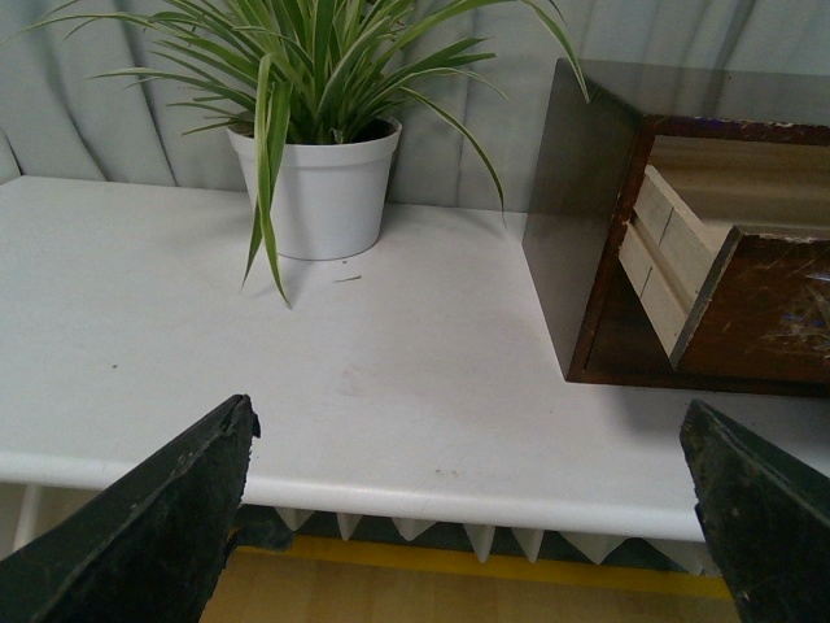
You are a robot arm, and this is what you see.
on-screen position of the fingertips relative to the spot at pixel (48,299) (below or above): Below
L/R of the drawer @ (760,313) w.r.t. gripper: Right
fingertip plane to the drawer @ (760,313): 5 in
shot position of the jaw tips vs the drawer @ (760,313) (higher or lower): Lower
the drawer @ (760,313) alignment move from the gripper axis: Right by 6 in, down by 2 in
